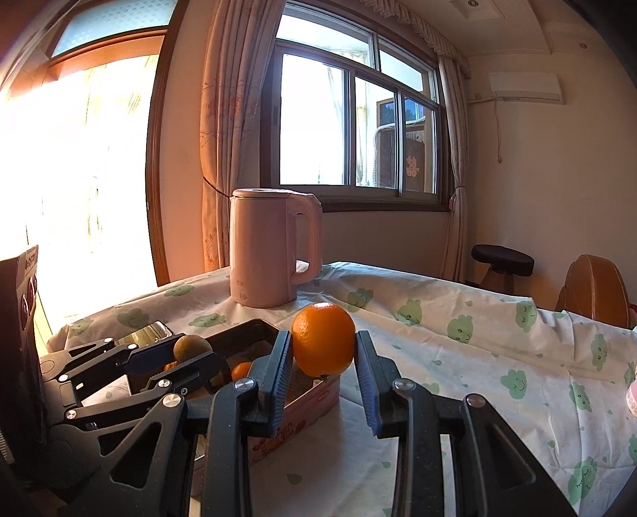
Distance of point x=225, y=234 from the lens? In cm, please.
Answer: 96.7 centimeters
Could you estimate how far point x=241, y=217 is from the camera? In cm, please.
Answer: 40.5 centimeters
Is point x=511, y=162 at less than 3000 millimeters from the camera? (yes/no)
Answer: Yes
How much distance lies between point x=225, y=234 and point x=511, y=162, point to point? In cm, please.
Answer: 249.1 centimeters
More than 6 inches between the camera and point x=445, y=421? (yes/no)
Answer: No
